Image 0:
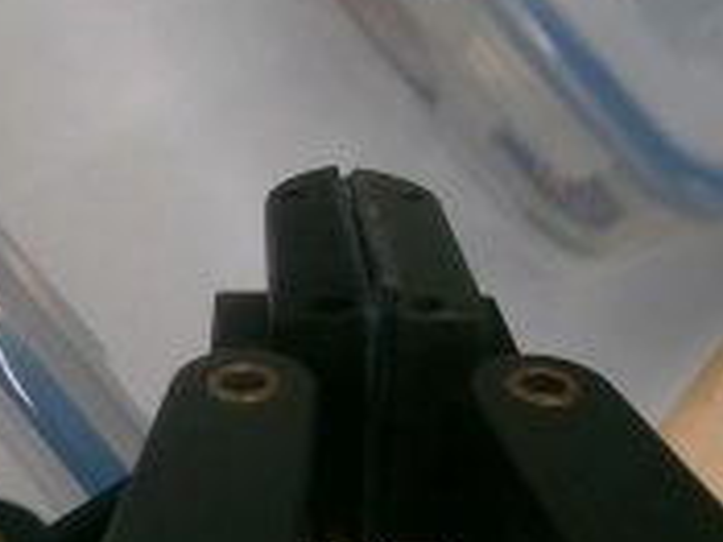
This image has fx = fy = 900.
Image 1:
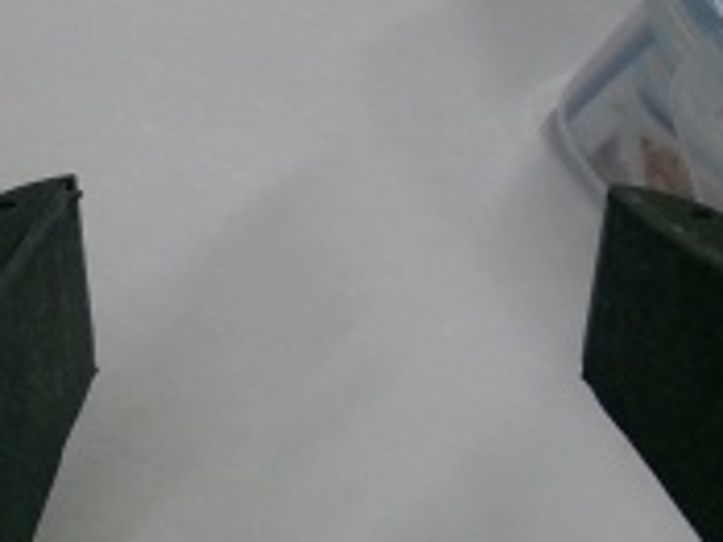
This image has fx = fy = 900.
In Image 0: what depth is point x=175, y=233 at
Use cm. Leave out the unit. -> 16.6
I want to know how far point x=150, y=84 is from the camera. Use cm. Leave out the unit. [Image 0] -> 17.4
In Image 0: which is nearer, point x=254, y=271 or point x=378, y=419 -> point x=378, y=419
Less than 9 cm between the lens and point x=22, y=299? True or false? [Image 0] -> false
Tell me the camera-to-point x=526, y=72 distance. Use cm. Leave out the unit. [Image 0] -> 14.2
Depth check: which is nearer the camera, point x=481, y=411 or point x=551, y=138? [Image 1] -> point x=481, y=411
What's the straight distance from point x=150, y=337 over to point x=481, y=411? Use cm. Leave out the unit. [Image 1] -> 5.9
